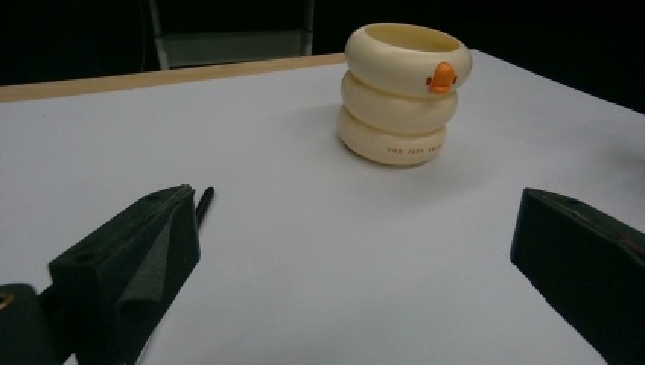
| larger camera distance the point at column 254, row 114 or the point at column 169, row 140 | the point at column 254, row 114 |
| thin black stick (x, y) | column 206, row 203 |
| more distant of the point at column 353, row 330 / the point at column 178, row 26 | the point at column 178, row 26 |
| cream holder visible | yes |
| the white bench near column 305, row 228 camera range | 227 mm |
| far object the small orange beak vs the point at column 277, row 28 | the point at column 277, row 28 |
